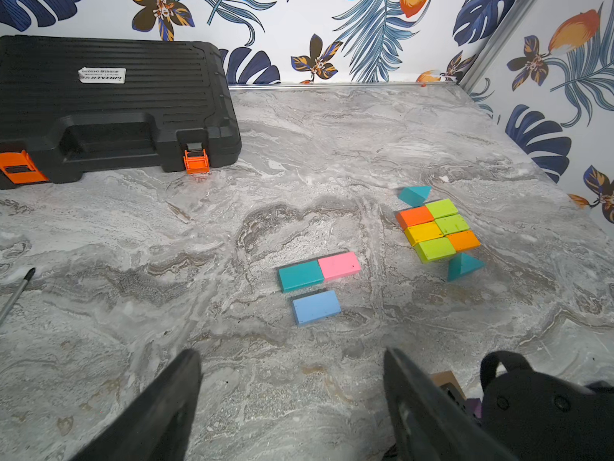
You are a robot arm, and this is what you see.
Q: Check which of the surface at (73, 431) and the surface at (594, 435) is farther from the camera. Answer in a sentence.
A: Of the surface at (73, 431) and the surface at (594, 435), the more remote from the camera is the surface at (73, 431).
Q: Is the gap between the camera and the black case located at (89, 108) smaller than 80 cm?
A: Yes.
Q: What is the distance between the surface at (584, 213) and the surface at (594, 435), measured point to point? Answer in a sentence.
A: The direct distance between the surface at (584, 213) and the surface at (594, 435) works out to 63.7 cm.
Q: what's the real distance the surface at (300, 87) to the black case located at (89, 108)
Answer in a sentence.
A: As the crow flies, the surface at (300, 87) to the black case located at (89, 108) is 43.1 cm.
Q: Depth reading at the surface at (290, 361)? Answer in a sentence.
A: From where the picture was taken, the surface at (290, 361) is about 31.9 cm away.
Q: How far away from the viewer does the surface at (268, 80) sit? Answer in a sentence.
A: From the lens, the surface at (268, 80) is about 60.8 cm away.
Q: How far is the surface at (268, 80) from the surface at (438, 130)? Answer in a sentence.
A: The straight-line distance between the surface at (268, 80) and the surface at (438, 130) is 42.7 cm.
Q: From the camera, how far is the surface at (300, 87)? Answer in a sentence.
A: The surface at (300, 87) sits 61.4 cm from the camera.
